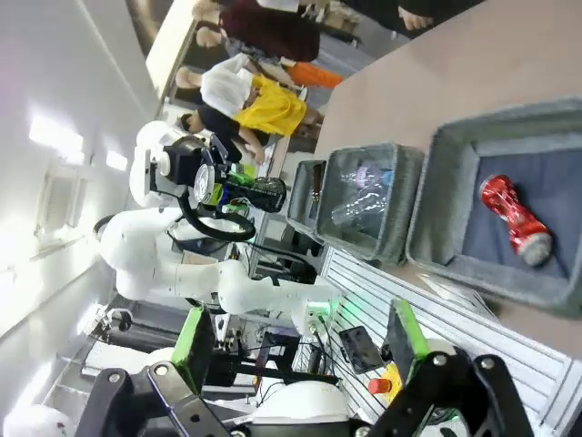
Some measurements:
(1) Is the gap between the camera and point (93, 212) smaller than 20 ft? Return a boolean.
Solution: True
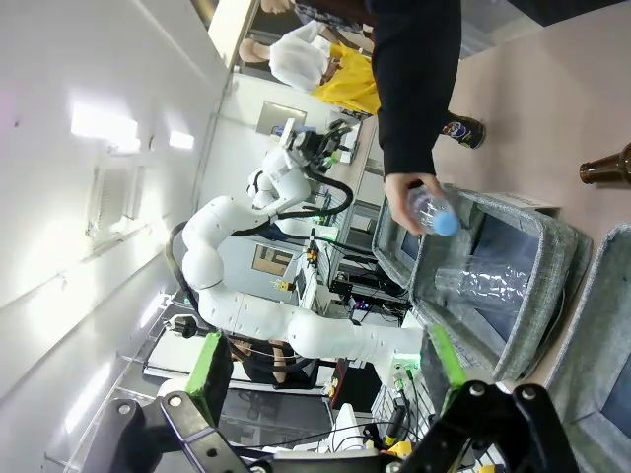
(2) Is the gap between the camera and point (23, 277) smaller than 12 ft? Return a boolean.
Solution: True
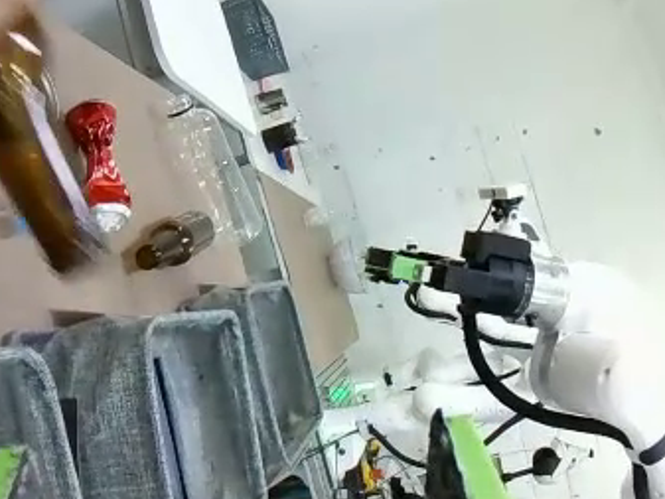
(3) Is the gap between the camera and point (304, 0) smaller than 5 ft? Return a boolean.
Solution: False
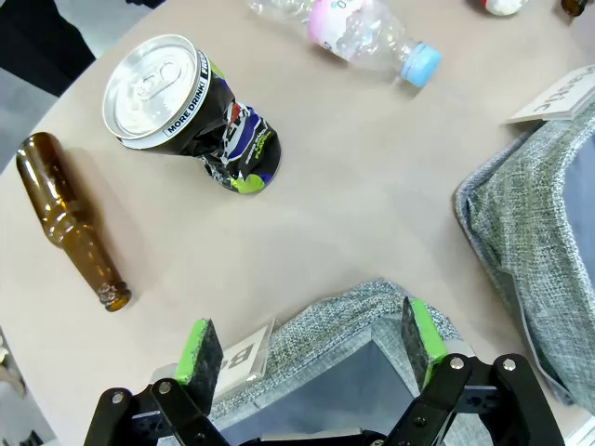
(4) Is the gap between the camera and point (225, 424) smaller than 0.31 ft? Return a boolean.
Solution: False
